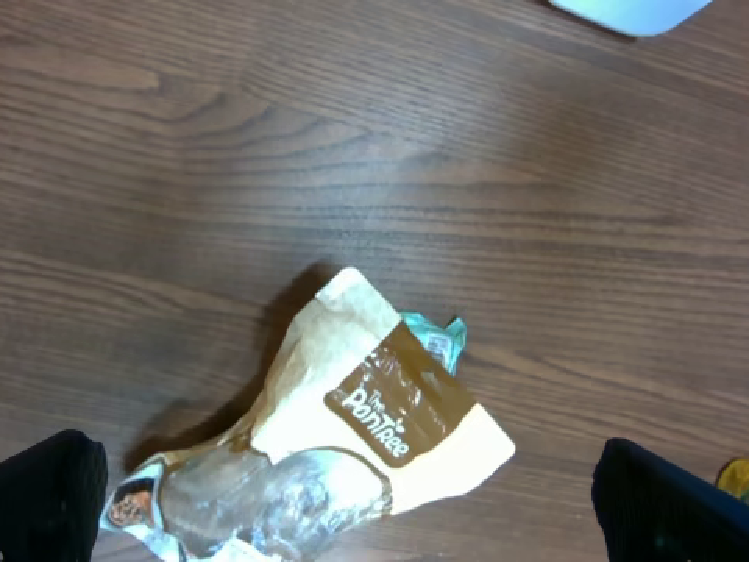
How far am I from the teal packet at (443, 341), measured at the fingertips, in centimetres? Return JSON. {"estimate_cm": 24.4}
